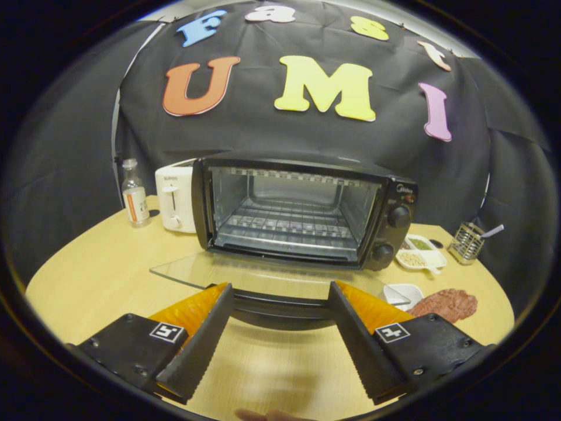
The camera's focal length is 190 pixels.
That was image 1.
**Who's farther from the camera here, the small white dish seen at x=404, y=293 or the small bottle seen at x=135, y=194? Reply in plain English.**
The small bottle sits farther back.

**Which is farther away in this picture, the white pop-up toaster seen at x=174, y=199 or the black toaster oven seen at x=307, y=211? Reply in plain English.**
Looks like the black toaster oven.

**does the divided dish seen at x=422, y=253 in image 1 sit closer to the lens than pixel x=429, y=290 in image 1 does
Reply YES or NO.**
NO

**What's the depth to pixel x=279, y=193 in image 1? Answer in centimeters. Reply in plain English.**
About 49.7 cm.

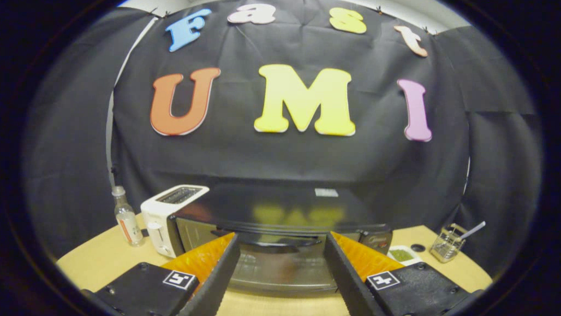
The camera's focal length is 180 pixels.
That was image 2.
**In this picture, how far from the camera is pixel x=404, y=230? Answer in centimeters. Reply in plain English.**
It's roughly 44.8 cm from the lens.

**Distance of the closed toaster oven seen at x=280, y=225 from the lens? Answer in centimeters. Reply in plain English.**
Somewhere near 21.4 cm.

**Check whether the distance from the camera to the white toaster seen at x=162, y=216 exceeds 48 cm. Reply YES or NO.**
NO

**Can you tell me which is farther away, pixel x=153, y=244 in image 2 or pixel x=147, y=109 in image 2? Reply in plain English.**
Pixel x=147, y=109 in image 2 sits farther back.

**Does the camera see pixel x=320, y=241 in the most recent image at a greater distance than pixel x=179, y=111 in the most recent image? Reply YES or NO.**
NO

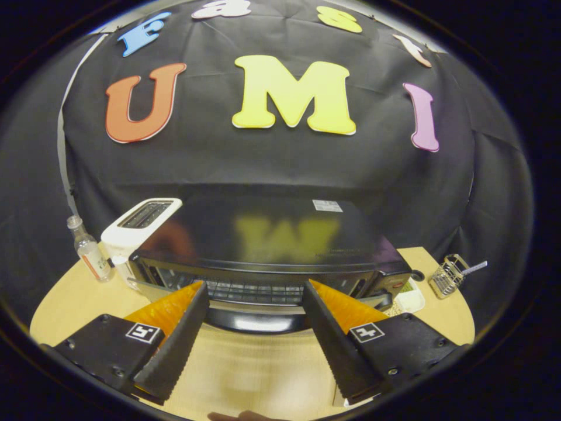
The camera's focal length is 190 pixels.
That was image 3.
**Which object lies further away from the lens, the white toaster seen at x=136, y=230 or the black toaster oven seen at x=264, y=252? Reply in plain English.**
The more distant is the white toaster.

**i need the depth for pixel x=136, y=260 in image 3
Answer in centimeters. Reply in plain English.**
About 15.7 cm from the camera.

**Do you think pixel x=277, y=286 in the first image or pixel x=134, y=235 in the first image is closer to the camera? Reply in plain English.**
Looks like pixel x=277, y=286 in the first image.

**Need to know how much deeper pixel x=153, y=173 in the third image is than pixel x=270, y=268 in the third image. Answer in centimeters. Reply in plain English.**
I'd say 28.4 cm.

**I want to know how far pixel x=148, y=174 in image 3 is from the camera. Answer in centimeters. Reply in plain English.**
I'd estimate 45.2 cm.

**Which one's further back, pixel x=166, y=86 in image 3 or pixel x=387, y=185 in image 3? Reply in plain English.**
That would be pixel x=387, y=185 in image 3.

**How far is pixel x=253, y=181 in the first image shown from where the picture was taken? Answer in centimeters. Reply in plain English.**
Pixel x=253, y=181 in the first image shown sits about 49.0 cm away.

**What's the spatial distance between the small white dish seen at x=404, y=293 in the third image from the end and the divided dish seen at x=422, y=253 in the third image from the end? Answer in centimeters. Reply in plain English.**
Just about 19.7 cm.

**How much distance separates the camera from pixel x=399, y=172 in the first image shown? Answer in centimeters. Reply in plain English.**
I'd estimate 57.8 cm.

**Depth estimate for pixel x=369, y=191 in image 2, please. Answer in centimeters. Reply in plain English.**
About 56.2 cm from the camera.

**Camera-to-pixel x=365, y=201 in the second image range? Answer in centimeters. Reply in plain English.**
Roughly 56.4 cm.

